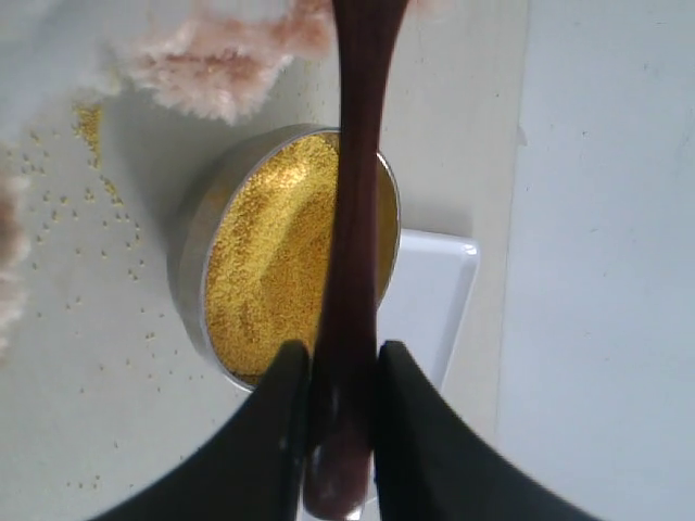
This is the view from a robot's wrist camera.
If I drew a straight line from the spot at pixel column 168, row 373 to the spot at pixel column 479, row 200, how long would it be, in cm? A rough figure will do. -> 35 centimetres.
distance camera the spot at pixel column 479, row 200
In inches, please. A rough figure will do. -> 21 inches.
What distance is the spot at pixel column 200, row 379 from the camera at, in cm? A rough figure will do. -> 32 centimetres.
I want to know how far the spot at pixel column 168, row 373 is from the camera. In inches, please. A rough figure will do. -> 12 inches.
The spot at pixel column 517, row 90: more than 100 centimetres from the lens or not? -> No.
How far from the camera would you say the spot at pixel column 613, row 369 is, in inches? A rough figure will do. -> 23 inches.
